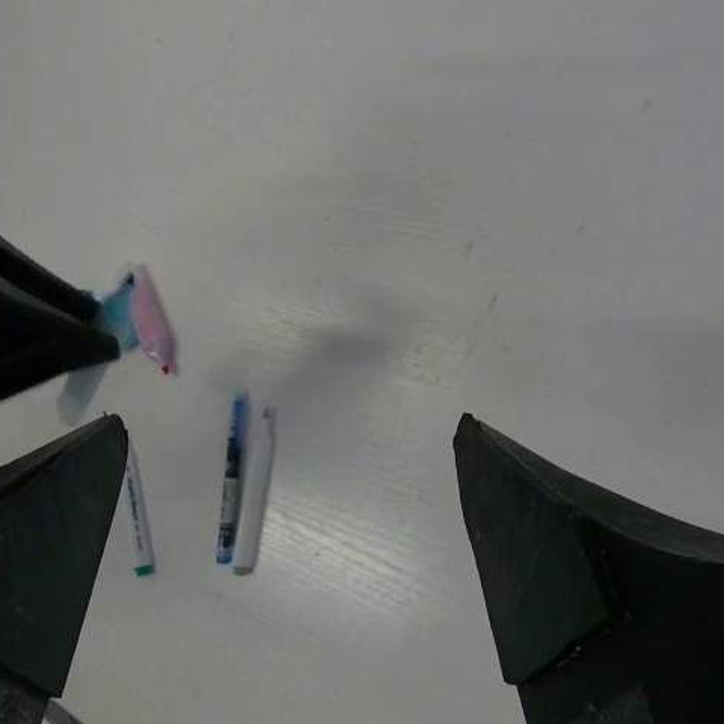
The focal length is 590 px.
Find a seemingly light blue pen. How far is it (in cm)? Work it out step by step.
Pixel: (242, 403)
Edges: (224, 563), (241, 394)
Span in the image = √((241 - 224)² + (563 - 394)²) = 170 px
True span ≈ 11.6 cm
Depth = focal length · true span / span in the image = 590 · 11.6 / 170 = 40.3 cm
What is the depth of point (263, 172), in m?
0.439
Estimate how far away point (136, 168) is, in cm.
50.5
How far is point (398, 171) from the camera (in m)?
0.386
